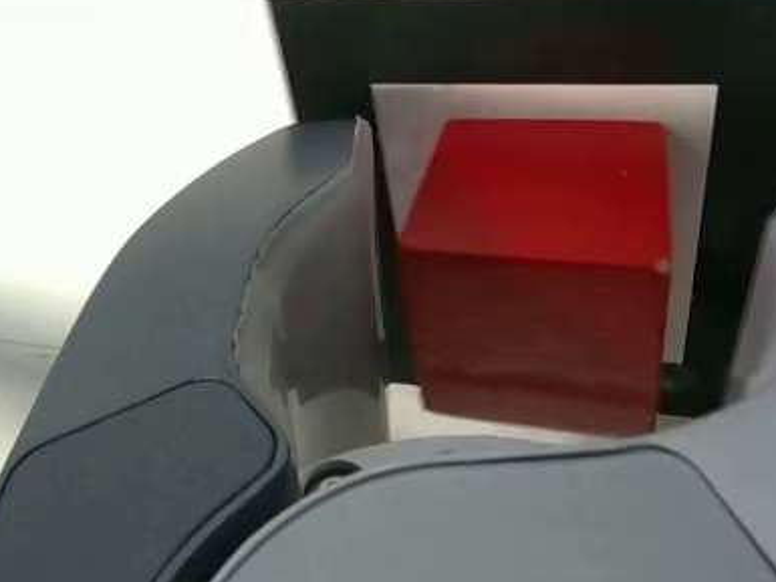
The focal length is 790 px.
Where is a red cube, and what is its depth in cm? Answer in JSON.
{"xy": [537, 240], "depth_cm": 11.9}
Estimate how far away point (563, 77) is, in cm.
14.0
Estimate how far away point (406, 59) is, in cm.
14.6
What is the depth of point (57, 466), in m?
0.07
